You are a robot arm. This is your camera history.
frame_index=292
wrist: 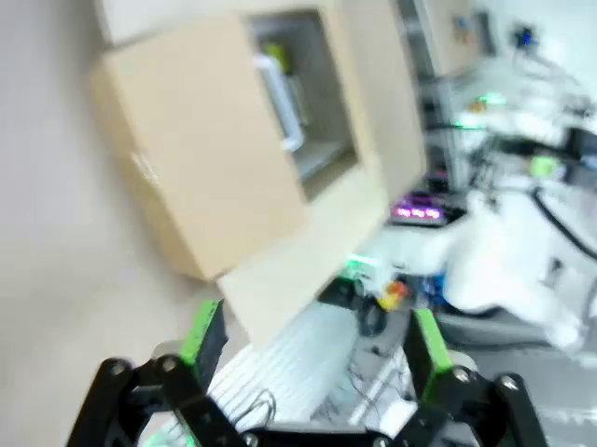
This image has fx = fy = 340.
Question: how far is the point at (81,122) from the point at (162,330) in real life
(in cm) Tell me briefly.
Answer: ~25.7 centimetres

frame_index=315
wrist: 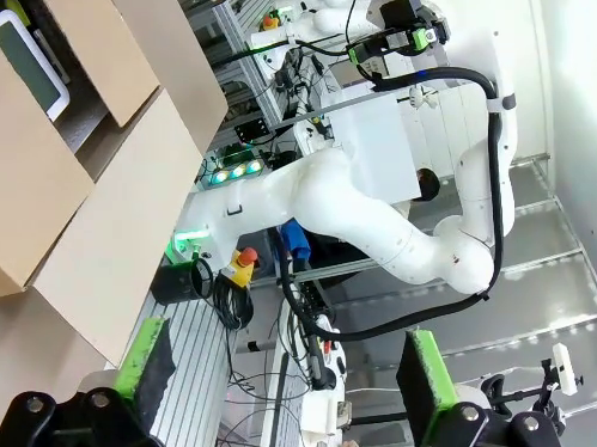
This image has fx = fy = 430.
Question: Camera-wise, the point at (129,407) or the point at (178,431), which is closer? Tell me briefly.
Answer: The point at (129,407), I think.

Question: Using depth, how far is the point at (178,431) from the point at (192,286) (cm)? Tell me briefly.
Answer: 21.3 centimetres or so.

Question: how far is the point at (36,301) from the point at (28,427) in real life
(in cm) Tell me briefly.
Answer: Just about 36.1 centimetres.

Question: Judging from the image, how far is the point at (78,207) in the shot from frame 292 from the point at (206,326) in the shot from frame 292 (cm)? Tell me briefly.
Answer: My estimate is 27.7 centimetres.

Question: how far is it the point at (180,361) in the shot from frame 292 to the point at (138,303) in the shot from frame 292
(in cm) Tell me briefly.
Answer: Roughly 29.6 centimetres in a straight line.

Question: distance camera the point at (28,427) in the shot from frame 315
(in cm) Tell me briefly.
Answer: Roughly 7.7 centimetres.

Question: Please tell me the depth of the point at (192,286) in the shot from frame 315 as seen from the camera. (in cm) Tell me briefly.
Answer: 62.3 centimetres or so.

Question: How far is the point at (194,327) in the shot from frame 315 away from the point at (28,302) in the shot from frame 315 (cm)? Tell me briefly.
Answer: It's about 31.7 centimetres.

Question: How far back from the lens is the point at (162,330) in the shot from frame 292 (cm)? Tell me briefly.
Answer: The point at (162,330) in the shot from frame 292 sits about 36.8 centimetres away.

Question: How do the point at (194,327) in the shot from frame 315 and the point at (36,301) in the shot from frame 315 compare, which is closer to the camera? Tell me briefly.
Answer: Should be the point at (36,301) in the shot from frame 315.

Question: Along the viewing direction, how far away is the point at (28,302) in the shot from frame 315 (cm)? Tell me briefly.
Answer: 36.5 centimetres, roughly.

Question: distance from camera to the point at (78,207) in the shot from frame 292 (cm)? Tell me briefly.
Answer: Close to 29.7 centimetres.

